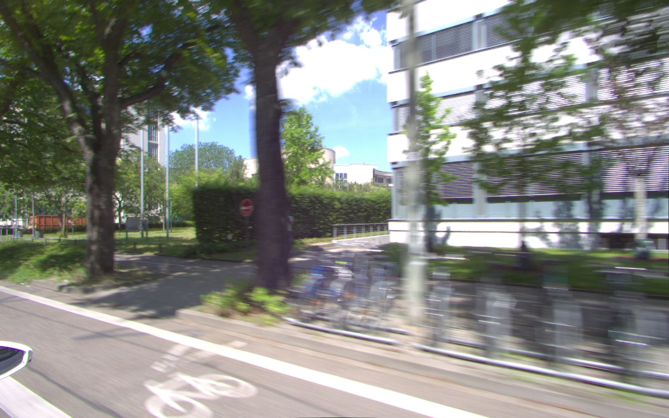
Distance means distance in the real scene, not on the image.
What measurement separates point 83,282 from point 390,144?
549 inches

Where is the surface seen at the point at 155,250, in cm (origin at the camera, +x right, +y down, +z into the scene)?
(-824, 156, 1575)

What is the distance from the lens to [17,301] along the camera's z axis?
6689mm

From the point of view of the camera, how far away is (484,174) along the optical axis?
346 inches

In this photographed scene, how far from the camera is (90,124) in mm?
10473

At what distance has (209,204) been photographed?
14358mm

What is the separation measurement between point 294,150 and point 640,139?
2308 cm

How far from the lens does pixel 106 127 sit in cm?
911

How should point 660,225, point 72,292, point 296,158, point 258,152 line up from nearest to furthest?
1. point 258,152
2. point 72,292
3. point 660,225
4. point 296,158

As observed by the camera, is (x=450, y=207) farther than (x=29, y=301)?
Yes

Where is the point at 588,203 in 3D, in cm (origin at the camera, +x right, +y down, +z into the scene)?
(994, -44, 1340)

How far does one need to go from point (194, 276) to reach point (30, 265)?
496 centimetres

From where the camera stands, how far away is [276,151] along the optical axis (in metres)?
5.76

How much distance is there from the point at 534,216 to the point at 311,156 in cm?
1968

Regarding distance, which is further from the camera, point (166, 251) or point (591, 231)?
point (166, 251)

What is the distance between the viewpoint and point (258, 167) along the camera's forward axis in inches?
229

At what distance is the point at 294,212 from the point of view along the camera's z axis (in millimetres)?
18985

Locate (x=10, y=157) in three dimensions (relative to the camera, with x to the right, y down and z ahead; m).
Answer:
(-12.98, -2.22, 13.69)

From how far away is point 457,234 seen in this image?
15.9 meters

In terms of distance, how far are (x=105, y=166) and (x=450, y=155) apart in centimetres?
1353

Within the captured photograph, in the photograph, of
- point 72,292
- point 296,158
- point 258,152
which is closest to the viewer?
point 258,152

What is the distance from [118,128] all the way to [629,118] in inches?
580

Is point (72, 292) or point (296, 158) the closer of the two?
point (72, 292)
